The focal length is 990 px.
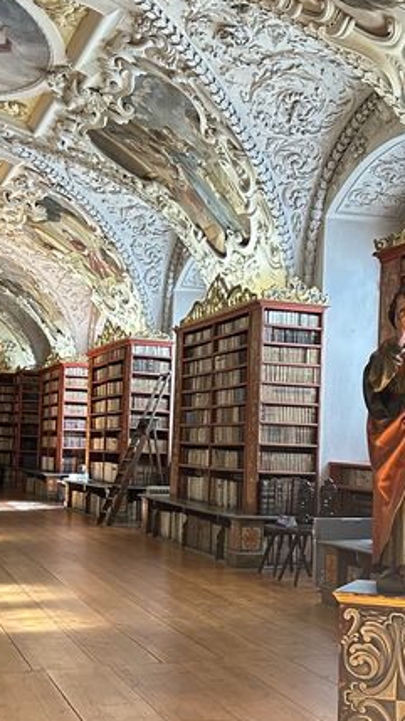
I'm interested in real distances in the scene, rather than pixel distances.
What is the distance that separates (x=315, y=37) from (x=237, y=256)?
15.6 feet

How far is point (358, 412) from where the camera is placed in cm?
1387

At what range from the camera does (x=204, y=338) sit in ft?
53.1

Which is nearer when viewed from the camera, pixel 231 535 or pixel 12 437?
pixel 231 535

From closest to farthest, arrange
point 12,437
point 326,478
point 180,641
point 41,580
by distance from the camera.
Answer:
1. point 180,641
2. point 41,580
3. point 326,478
4. point 12,437

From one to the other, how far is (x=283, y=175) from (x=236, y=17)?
2.62 m

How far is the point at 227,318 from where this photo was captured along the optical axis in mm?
14956

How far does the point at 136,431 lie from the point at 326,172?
334 inches

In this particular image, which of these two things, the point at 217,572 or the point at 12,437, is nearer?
the point at 217,572

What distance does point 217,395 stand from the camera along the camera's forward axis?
15.4 m

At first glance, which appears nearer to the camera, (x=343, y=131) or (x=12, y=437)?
(x=343, y=131)

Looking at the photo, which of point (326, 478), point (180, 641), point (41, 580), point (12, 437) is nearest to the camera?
point (180, 641)

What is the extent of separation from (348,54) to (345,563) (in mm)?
5310

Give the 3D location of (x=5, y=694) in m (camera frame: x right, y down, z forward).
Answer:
(-1.24, 2.12, 6.22)

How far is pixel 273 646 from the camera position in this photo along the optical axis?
25.6 ft

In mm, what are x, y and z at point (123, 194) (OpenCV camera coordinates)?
(-1446, -3069, 18766)

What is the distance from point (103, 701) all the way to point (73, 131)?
37.8ft

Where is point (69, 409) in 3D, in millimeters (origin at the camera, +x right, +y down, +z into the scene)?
(-3700, 1387, 28006)

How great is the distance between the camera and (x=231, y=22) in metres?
11.6

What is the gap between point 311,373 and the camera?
45.2 feet

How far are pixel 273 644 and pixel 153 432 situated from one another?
40.7ft

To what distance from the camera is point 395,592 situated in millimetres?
4440

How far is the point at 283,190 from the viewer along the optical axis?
13.6m
